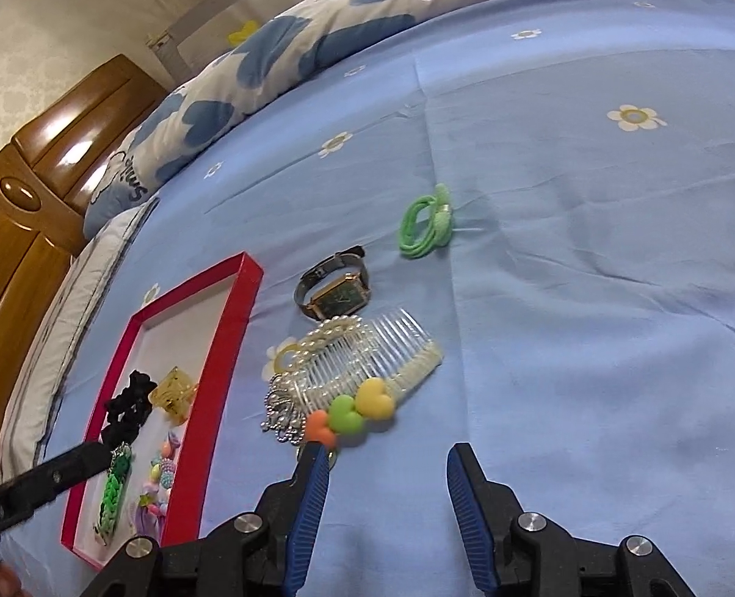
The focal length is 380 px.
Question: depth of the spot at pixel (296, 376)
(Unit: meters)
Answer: Maybe 0.216m.

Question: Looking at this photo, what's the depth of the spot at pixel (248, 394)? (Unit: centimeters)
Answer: 24.5cm, roughly.

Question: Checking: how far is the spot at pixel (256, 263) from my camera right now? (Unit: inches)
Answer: Around 13.9in.

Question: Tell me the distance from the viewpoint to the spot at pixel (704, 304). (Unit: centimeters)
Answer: It's roughly 12.8cm from the lens.

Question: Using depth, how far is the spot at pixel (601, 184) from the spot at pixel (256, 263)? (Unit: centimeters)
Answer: roughly 30.1cm

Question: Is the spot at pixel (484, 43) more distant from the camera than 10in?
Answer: Yep

